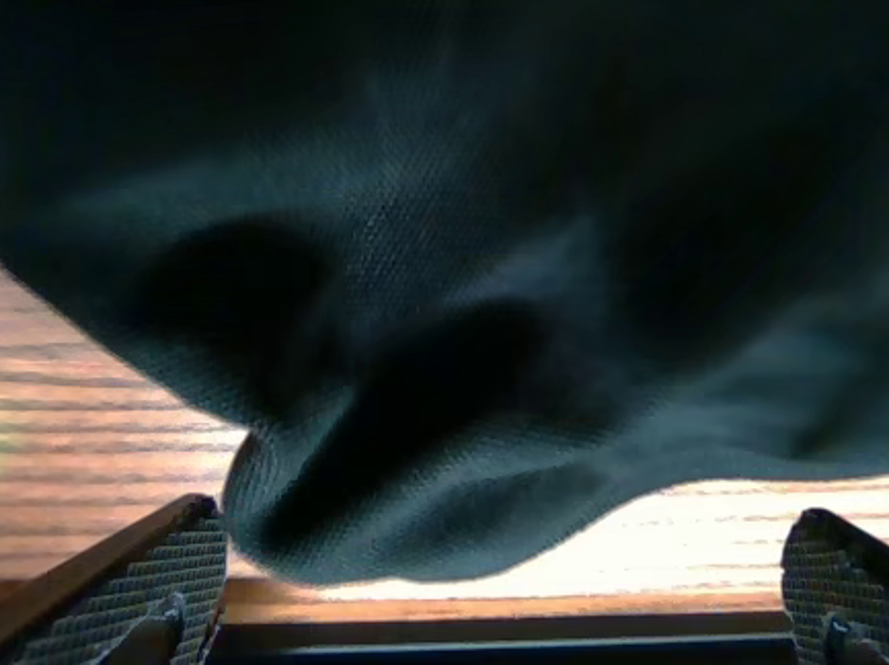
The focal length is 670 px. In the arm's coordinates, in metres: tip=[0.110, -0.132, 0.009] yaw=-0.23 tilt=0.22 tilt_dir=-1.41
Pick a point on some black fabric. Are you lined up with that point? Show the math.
Black fabric: pixel (582, 216)
Going straight down, the gripper lands at: (492, 415)
Offset right in the picture ≈ 0.012 m
Offset up in the picture ≈ 0.039 m
Picture right, in the arm's axes = (cos(yaw), sin(yaw)) = (cos(-0.23), sin(-0.23)) = (0.974, -0.228)
Picture up, in the arm's axes = (-sin(yaw), cos(yaw)) = (0.228, 0.974)
Move = offset right × picture right + offset up × picture up = 0.012 × (0.974, -0.228) + 0.039 × (0.228, 0.974) = (0.021, 0.035) m
Goal = tip + move = (0.110, -0.132) + (0.021, 0.035) = (0.131, -0.097) m
Distance to move = √(0.021² + 0.035²) = 0.041 m
Lined up (within 0.02 m)? 0.041 ≥ 0.02, so no
